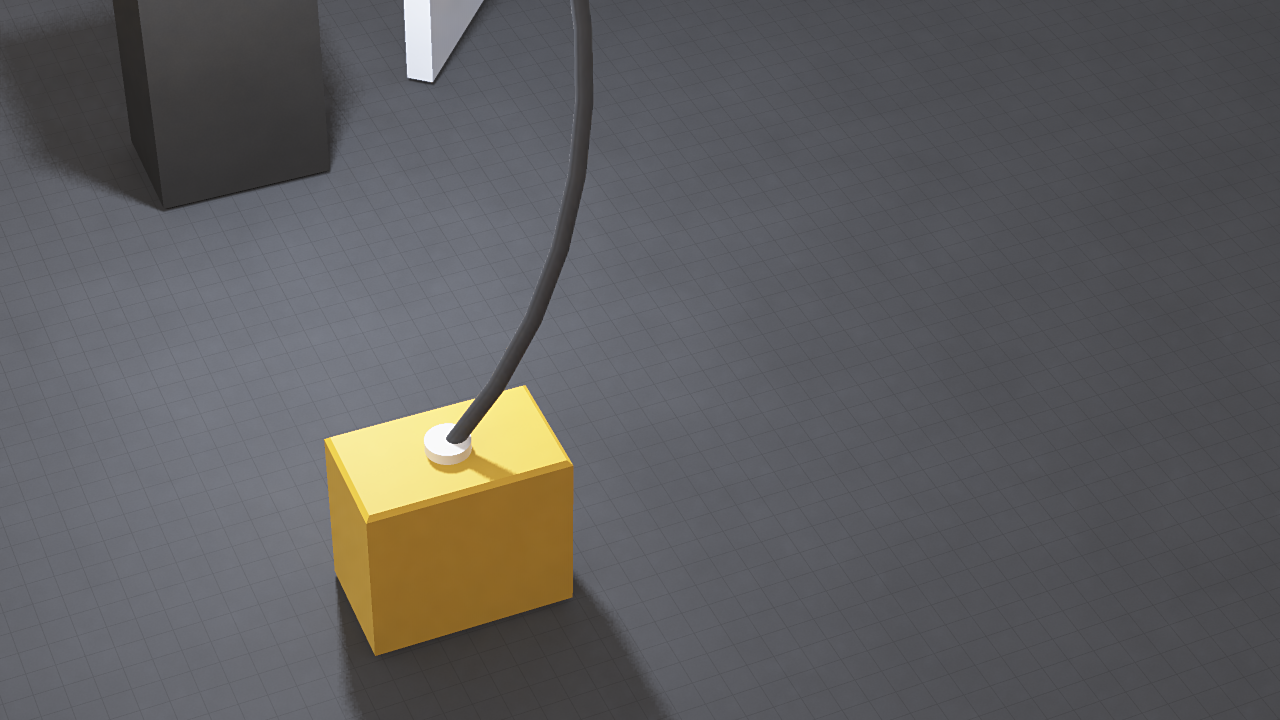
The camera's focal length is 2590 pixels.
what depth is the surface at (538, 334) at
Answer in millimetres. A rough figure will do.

1203

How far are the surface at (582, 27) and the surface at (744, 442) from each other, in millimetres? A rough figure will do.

248

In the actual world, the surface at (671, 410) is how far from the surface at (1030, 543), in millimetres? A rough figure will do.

172

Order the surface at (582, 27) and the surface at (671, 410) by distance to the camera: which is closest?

surface at (582, 27)

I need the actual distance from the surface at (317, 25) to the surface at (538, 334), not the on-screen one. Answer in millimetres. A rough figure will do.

184

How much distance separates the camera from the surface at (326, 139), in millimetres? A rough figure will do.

1278

